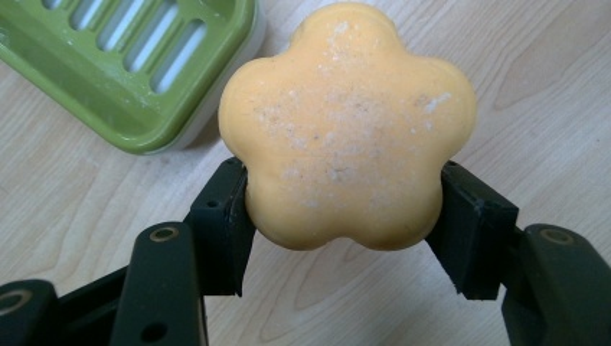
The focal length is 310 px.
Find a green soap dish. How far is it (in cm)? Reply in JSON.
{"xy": [134, 61], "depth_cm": 15.8}
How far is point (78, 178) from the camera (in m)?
0.174
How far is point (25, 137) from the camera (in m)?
0.175
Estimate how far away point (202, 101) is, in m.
0.134
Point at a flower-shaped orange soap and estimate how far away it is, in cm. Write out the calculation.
Pixel: (346, 111)
Endpoints: (244, 66), (439, 210)
Apparent size = √((439 − 244)² + (210 − 66)²) = 242 px
Real size ≈ 6.0 cm
Distance = focal length × real size / apparent size = 310 × 6.0 / 242 = 7.7 cm
